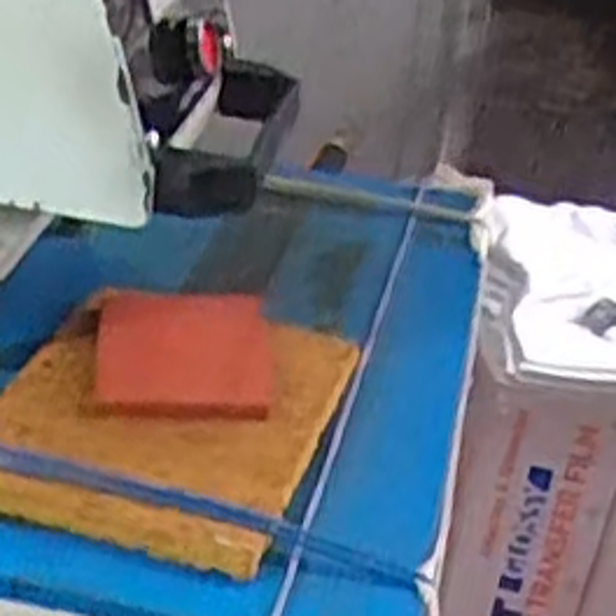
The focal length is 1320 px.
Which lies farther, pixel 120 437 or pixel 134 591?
pixel 120 437

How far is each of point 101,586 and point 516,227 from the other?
1076mm

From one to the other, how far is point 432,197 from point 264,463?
0.31m

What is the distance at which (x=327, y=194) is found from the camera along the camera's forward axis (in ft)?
2.68

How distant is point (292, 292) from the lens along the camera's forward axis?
2.344 feet

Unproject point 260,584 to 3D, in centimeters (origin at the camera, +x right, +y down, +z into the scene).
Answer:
(-1.9, 10.9, 52.1)

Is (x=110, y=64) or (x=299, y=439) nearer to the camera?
(x=110, y=64)

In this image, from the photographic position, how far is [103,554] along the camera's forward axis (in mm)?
529

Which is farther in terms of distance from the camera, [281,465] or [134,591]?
[281,465]

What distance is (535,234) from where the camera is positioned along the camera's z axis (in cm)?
154.4

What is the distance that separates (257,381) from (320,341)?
0.07 meters

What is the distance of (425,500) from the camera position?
2.280 feet

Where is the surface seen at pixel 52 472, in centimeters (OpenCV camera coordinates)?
(-10.9, 7.0, 55.5)

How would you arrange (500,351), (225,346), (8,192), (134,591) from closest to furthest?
(134,591), (8,192), (225,346), (500,351)

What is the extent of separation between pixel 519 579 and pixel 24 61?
1.17m

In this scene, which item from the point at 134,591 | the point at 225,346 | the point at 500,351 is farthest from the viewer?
the point at 500,351

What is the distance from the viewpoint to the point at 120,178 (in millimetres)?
556

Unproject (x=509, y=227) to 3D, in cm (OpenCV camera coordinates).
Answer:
(22.6, -9.1, 151.4)

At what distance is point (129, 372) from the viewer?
0.62 meters

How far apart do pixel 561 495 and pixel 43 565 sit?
1.05 m

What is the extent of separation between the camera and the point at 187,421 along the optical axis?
1.942 ft

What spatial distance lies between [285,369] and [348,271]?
0.402ft

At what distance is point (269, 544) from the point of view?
533mm
